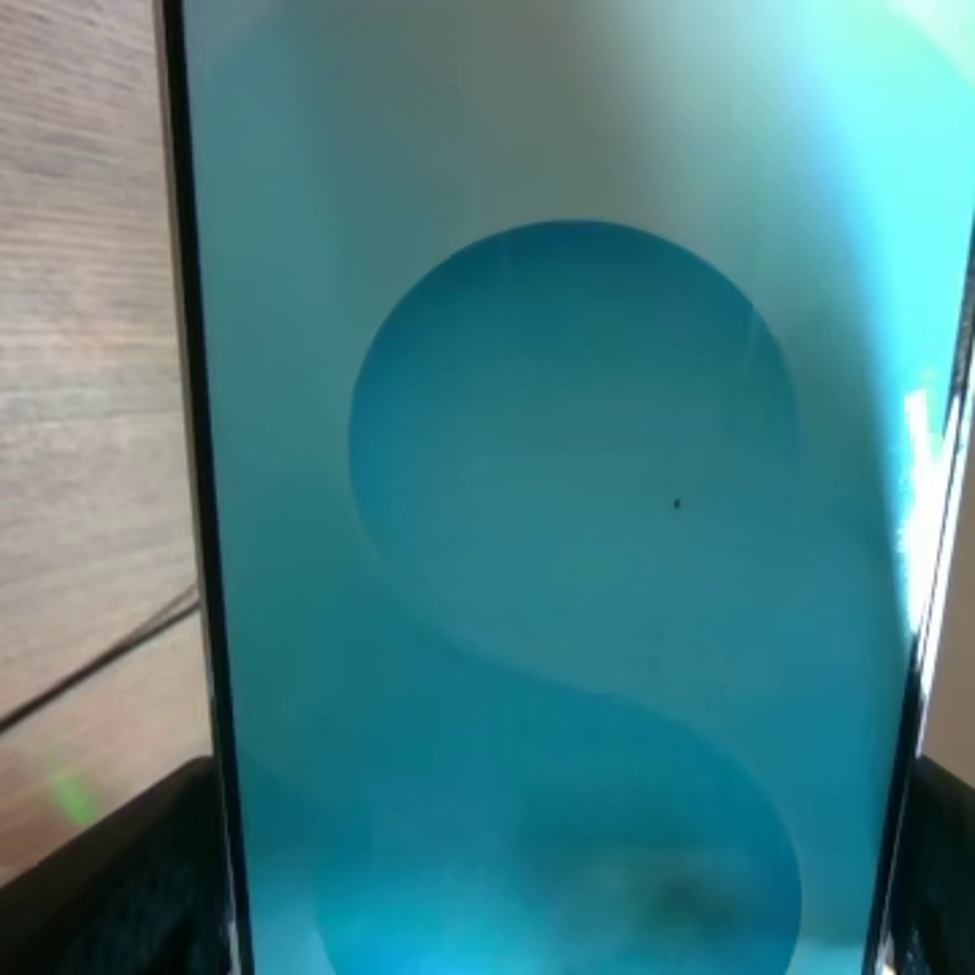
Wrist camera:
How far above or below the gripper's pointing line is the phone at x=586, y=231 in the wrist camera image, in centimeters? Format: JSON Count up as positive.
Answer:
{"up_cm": 5.9}
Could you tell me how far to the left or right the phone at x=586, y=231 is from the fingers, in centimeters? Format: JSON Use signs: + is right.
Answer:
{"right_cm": 0.3}
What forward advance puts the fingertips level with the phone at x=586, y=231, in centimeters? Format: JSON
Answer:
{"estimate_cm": 0.7}
